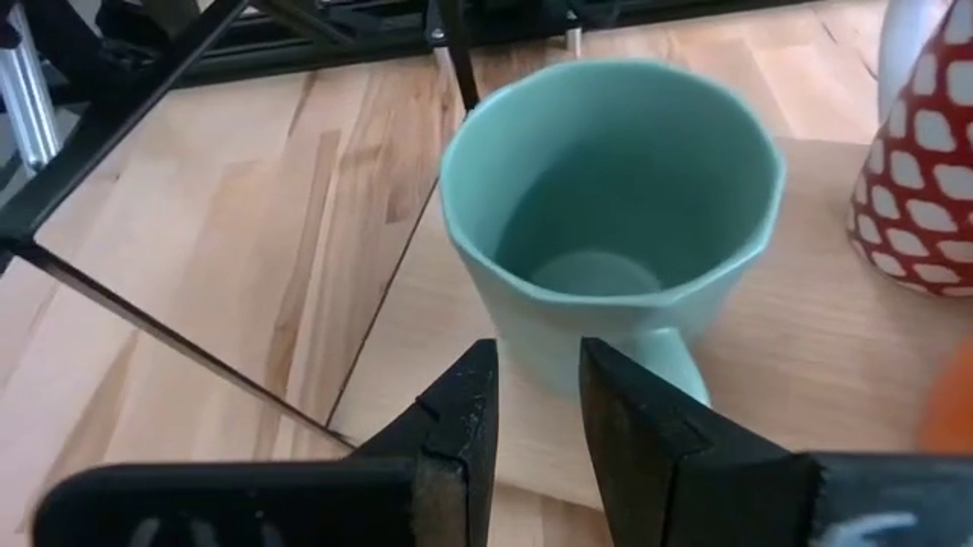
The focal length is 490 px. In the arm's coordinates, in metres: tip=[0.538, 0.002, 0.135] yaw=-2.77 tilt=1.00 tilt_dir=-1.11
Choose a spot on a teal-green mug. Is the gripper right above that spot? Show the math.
Teal-green mug: at (613, 172)
Where the gripper would land: (558, 469)
Offset right in the picture ~ 0.028 m
Offset up in the picture ~ 0.085 m
Picture right, in the arm's axes = (cos(yaw), sin(yaw)) = (cos(-2.77), sin(-2.77)) = (-0.932, -0.363)
Picture up, in the arm's axes = (-sin(yaw), cos(yaw)) = (0.363, -0.932)
Move = offset right * picture right + offset up * picture up = 0.028 * (-0.932, -0.363) + 0.085 * (0.363, -0.932) = (0.005, -0.089) m
Goal = tip + move = (0.538, 0.002) + (0.005, -0.089) = (0.543, -0.087) m
Length of the move = sqrt(0.005**2 + (-0.089)**2) = 0.089 m
Lined up (within 0.02 m)? 0.089 >= 0.02, so no
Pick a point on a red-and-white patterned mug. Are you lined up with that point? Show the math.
Red-and-white patterned mug: at (909, 215)
Where the gripper would land: (558, 469)
Offset right in the picture ~ 0.134 m
Offset up in the picture ~ 0.073 m
Picture right, in the arm's axes = (cos(yaw), sin(yaw)) = (cos(-2.77), sin(-2.77)) = (-0.932, -0.363)
Picture up, in the arm's axes = (-sin(yaw), cos(yaw)) = (0.363, -0.932)
Move = offset right * picture right + offset up * picture up = 0.134 * (-0.932, -0.363) + 0.073 * (0.363, -0.932) = (-0.098, -0.117) m
Goal = tip + move = (0.538, 0.002) + (-0.098, -0.117) = (0.440, -0.115) m
Length of the move = sqrt((-0.098)**2 + (-0.117)**2) = 0.153 m
Lined up (within 0.02 m)? 0.153 >= 0.02, so no
